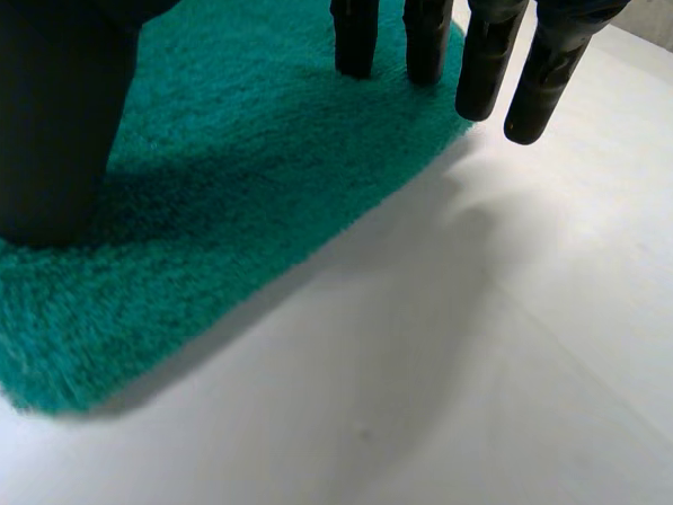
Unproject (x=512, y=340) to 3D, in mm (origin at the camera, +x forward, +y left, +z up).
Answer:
(142, -56, -28)

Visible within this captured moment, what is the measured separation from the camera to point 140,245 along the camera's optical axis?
0.124 m

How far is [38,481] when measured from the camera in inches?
3.46

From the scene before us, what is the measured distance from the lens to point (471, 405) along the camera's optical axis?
123 millimetres

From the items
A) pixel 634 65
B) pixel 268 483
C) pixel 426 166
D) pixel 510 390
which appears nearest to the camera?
pixel 268 483

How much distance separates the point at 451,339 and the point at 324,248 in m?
0.049

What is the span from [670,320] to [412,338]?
0.356 feet

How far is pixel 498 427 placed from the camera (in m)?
0.120

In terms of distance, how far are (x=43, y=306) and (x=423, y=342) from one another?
0.103 m

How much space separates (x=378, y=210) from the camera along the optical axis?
0.169 meters

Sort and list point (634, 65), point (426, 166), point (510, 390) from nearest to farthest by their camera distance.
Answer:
point (510, 390)
point (426, 166)
point (634, 65)

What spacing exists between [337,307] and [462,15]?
36.6cm

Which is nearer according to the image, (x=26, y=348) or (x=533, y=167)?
(x=26, y=348)

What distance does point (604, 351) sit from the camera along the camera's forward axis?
0.487ft

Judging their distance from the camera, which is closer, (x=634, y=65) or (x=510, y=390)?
(x=510, y=390)

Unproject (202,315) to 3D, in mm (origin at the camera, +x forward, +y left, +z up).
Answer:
(112, 34, -16)

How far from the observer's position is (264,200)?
0.461 feet

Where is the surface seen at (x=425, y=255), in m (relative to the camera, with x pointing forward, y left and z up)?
(0.161, -0.032, -0.001)

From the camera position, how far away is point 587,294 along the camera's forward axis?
166 millimetres

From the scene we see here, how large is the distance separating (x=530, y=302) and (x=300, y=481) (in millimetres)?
101

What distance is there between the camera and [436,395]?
0.122m

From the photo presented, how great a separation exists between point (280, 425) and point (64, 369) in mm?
50

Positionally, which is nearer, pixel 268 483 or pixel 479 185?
pixel 268 483
